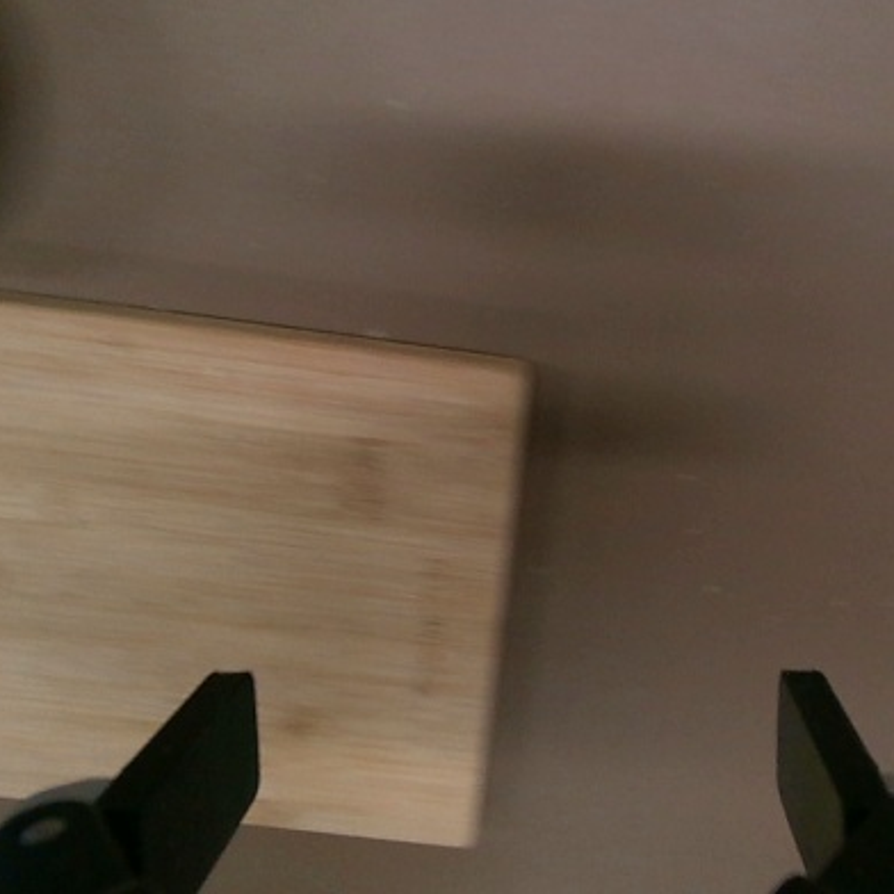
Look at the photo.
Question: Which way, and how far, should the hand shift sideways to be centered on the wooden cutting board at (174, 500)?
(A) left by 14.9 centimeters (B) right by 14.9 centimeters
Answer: A

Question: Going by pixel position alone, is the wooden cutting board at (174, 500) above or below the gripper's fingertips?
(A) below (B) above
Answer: B

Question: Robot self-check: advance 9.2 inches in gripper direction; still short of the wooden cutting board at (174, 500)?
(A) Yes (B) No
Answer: B

